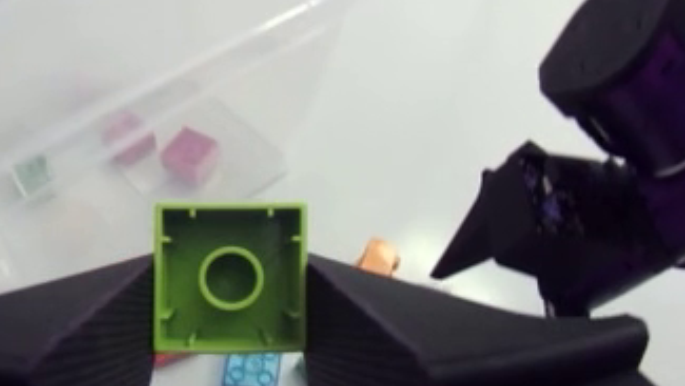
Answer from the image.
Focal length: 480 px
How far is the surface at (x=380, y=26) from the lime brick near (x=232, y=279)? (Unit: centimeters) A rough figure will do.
45 centimeters
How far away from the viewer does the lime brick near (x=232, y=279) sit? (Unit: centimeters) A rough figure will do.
10 centimeters
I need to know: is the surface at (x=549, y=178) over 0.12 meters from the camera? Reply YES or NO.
YES
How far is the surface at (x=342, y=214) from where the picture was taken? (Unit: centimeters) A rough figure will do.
36 centimeters
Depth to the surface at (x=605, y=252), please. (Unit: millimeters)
194 millimeters
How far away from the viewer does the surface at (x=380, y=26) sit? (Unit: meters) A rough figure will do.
0.50 meters
